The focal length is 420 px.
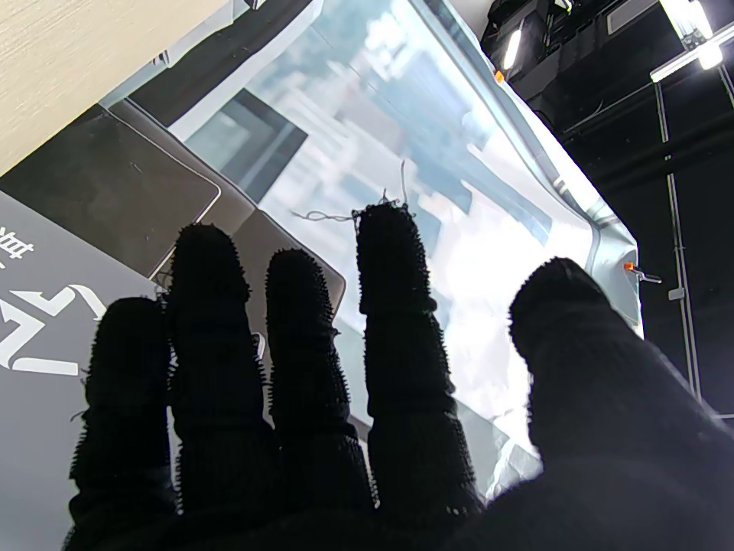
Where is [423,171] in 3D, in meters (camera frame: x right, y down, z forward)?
(0.111, -0.204, 0.833)

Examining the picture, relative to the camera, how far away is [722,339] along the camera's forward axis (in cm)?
204.0

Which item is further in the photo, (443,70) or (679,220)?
(679,220)

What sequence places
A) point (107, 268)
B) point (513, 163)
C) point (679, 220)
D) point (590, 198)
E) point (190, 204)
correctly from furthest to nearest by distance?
point (679, 220) → point (590, 198) → point (513, 163) → point (190, 204) → point (107, 268)

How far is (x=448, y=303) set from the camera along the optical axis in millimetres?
750

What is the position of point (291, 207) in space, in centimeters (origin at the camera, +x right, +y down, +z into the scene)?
(-11.1, -9.9, 61.1)

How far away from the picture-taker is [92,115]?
49.5 centimetres

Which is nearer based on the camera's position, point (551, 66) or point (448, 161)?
point (448, 161)

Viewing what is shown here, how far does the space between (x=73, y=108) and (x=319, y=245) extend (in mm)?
330

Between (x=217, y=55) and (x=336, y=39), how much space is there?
278 mm

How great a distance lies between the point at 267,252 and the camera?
55.9 cm

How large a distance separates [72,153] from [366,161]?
17.36 inches

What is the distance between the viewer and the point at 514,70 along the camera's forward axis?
4051 mm

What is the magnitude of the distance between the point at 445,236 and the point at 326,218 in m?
0.267

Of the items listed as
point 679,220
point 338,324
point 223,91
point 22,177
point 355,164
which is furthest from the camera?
point 679,220

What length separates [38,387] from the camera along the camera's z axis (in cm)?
19.0

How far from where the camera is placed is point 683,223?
2.545 meters

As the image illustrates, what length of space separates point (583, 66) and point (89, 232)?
4.689 meters

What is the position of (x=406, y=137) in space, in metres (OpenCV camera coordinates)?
(0.077, -0.274, 0.841)

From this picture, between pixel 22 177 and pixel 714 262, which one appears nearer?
pixel 22 177

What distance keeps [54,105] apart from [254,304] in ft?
0.925

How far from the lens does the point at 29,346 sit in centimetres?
19.9

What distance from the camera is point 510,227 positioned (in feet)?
3.088
